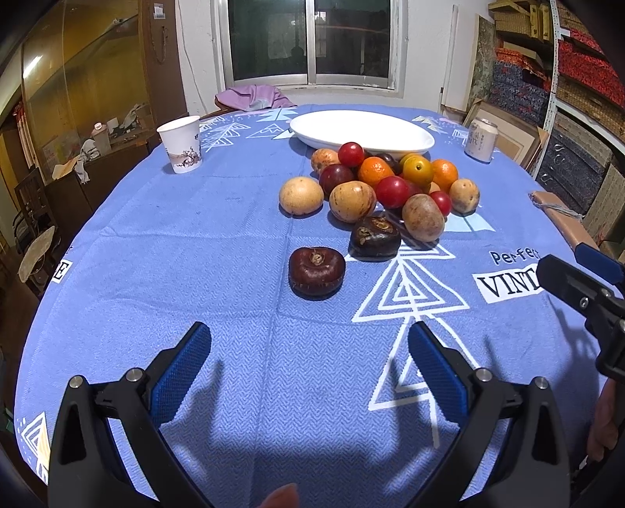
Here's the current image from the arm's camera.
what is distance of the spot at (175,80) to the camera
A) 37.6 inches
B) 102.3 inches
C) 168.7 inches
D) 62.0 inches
A)

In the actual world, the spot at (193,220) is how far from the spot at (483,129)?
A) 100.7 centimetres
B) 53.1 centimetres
B)

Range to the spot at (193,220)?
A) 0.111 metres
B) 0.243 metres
B)

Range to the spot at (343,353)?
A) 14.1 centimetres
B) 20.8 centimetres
A)

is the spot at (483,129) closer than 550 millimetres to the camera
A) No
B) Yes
B)

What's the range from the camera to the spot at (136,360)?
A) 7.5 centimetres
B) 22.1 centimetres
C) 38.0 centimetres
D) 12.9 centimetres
D)

